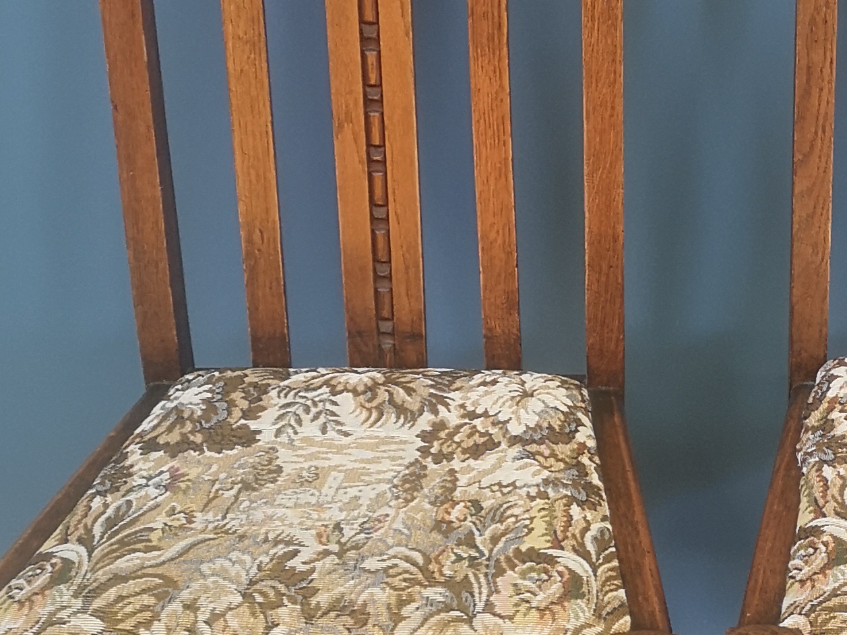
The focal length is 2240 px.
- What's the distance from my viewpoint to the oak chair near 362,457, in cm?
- approx. 150.9 centimetres
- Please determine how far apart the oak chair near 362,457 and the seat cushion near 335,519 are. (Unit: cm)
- approx. 7.8 centimetres
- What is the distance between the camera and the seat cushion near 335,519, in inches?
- approx. 56.8 inches
